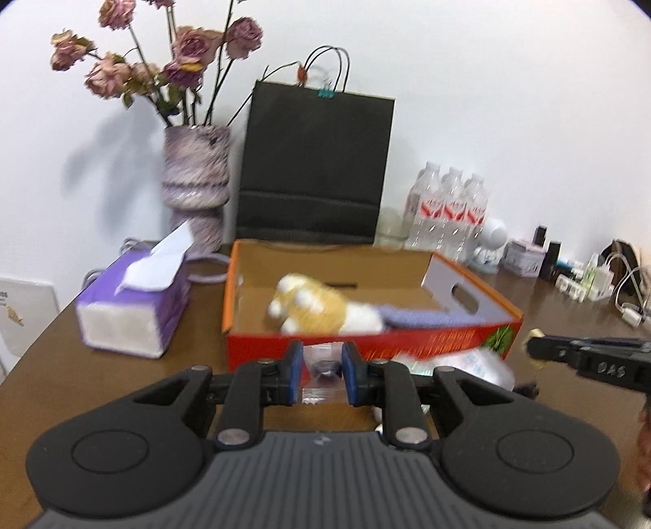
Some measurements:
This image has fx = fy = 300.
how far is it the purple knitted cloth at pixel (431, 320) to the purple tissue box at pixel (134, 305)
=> Going straight from the purple knitted cloth at pixel (431, 320) to the purple tissue box at pixel (134, 305) covers 28.4 cm.
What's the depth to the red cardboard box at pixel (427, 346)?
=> Seen from the camera, the red cardboard box at pixel (427, 346) lies at a depth of 27.1 cm.
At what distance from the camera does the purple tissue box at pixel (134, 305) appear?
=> The distance from the camera to the purple tissue box at pixel (134, 305) is 24.7 cm.
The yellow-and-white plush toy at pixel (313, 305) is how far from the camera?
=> As far as I can tell, the yellow-and-white plush toy at pixel (313, 305) is 27.0 cm from the camera.
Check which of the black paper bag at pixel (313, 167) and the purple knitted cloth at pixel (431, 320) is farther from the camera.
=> Depth comparison of the black paper bag at pixel (313, 167) and the purple knitted cloth at pixel (431, 320): the farther is the black paper bag.
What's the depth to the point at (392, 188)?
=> Seen from the camera, the point at (392, 188) lies at a depth of 64.7 cm.
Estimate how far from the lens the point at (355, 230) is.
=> The depth at the point at (355, 230) is 54.9 cm.
